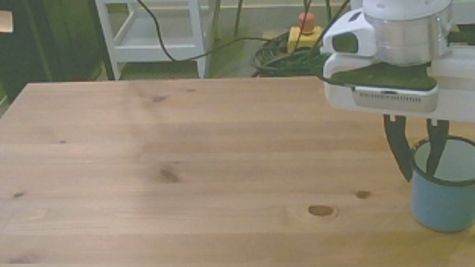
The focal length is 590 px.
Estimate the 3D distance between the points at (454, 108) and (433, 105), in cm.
2.2
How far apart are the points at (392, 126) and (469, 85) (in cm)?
10.8
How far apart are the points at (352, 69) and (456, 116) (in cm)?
12.0
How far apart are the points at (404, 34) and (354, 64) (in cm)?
8.0
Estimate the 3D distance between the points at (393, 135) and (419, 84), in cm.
8.2
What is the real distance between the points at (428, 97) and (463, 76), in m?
0.045
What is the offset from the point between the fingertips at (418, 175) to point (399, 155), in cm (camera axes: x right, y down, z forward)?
-2.5, -2.5, -1.7
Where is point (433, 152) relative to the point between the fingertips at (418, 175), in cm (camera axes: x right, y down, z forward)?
0.8, -2.9, -4.1
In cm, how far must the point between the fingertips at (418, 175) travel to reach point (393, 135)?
6.5
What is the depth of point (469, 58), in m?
0.581
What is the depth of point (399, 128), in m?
0.670
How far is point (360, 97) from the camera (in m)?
0.662
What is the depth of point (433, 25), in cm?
56.7
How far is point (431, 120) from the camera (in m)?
0.646
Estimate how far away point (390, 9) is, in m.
0.562
